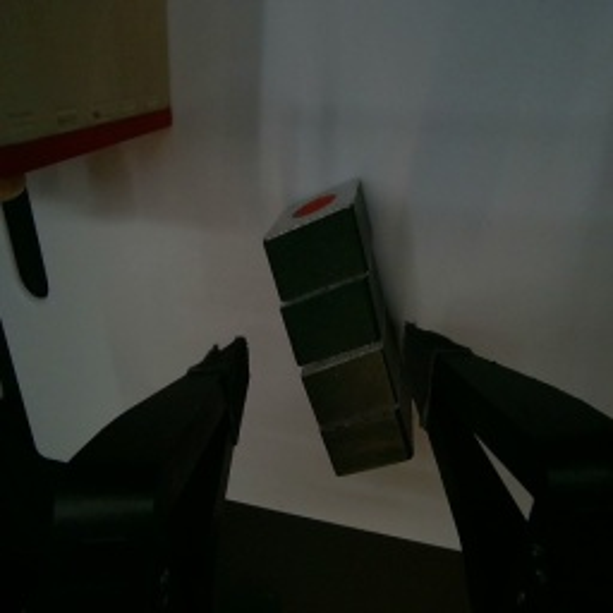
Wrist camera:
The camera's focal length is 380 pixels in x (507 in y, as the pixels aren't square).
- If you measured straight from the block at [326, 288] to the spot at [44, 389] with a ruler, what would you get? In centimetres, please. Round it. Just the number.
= 21
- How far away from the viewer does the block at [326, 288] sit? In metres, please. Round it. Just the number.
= 0.14
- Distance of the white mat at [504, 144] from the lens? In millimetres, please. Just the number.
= 134
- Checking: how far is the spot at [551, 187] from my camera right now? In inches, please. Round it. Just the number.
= 5
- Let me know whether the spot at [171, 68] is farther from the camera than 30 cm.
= no
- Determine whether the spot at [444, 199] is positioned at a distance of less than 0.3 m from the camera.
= yes
